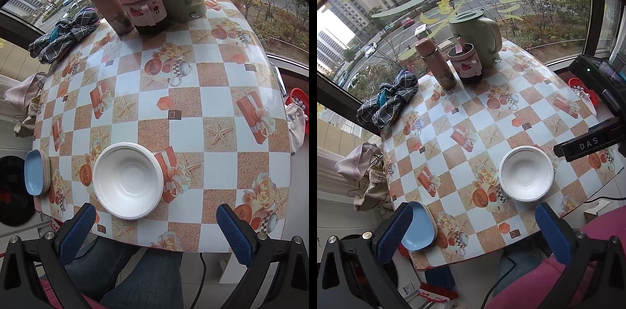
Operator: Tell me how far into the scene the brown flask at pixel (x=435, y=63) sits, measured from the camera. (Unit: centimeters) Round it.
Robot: Roughly 42 cm.
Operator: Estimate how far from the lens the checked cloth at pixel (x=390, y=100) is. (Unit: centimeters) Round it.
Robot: Roughly 53 cm.
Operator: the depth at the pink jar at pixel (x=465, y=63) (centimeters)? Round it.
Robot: Roughly 41 cm.
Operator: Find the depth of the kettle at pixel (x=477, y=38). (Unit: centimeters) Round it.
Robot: Roughly 39 cm.
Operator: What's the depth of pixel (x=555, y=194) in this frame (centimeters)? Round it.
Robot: Roughly 32 cm.
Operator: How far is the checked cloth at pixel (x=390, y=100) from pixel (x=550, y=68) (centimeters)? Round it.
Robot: Roughly 110 cm.
